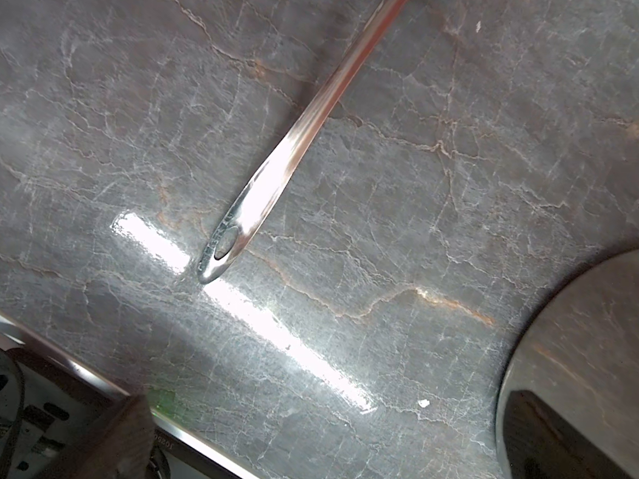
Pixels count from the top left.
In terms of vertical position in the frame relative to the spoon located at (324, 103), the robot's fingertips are further down.
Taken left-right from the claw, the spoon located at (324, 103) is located 0.2 cm to the left.
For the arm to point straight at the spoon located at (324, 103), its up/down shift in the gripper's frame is 3.6 cm up.
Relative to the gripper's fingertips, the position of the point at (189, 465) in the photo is lower.
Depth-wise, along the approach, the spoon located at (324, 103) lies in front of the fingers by 16.4 cm.
